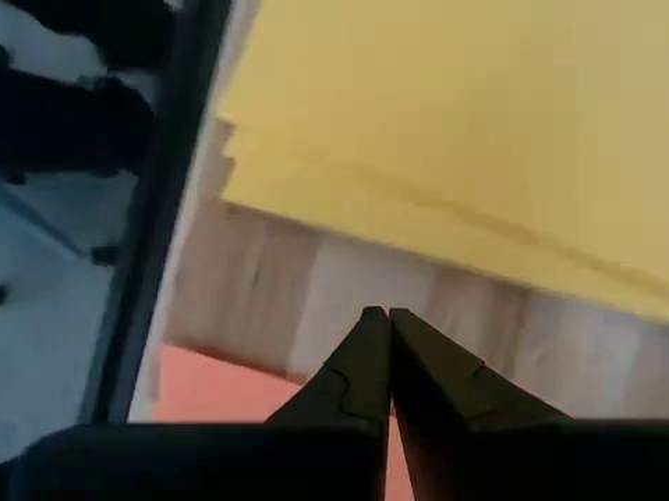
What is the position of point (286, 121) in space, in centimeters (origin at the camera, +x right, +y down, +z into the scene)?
(-1.4, -3.8, 13.5)

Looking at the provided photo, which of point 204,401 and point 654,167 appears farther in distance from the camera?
point 204,401

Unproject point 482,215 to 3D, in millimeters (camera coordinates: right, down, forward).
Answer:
(39, -9, 118)

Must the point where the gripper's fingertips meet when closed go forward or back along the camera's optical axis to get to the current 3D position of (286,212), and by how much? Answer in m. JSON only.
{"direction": "forward", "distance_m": 0.026}

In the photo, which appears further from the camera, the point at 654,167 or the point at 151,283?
the point at 151,283

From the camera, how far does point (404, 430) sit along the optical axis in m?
0.09

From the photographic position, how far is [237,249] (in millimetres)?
141

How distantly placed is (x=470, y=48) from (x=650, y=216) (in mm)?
62

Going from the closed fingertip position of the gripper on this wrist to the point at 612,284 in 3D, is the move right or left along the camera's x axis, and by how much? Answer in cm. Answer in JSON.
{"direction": "right", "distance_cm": 5.4}

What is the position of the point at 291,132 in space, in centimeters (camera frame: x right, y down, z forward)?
(-1.2, -3.5, 13.4)

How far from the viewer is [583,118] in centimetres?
11.0

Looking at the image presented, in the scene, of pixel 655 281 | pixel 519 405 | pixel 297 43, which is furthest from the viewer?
pixel 297 43

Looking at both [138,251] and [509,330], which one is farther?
[138,251]

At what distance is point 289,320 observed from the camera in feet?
0.45

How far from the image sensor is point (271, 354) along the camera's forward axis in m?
0.14

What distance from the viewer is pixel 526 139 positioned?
11.4 centimetres

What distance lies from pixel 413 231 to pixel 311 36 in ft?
0.21

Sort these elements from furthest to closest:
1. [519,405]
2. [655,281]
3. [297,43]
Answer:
[297,43]
[655,281]
[519,405]

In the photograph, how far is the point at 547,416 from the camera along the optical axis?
5.7 centimetres

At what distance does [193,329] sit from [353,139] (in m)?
0.08

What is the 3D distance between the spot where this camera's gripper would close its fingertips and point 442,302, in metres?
0.02

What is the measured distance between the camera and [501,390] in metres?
0.07

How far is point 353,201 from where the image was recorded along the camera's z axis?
5.06 inches

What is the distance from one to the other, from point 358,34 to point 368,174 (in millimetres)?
40

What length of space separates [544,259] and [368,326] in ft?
0.17

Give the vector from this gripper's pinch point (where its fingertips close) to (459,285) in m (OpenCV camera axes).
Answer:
(0.019, -0.009, 0.012)

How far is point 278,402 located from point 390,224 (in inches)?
2.49
